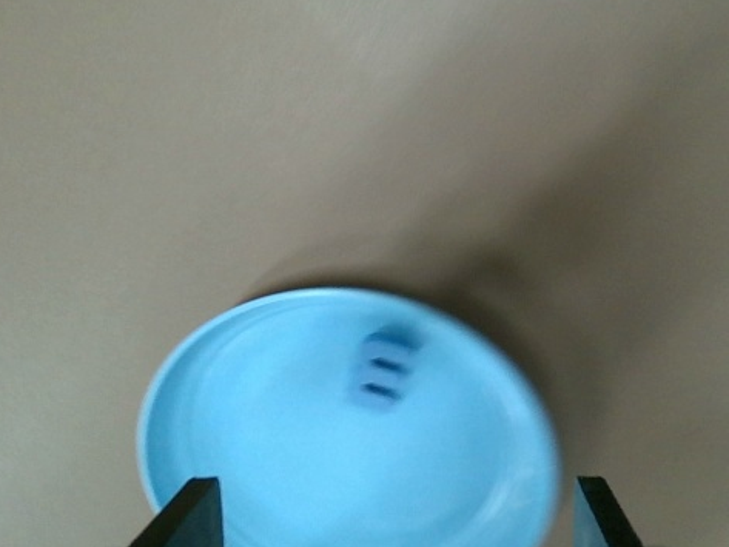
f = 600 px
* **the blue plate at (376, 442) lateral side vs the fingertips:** Left.
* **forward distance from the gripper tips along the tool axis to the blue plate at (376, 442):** 13.4 centimeters.
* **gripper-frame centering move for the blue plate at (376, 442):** 2.1 centimeters to the left, then 4.0 centimeters down.
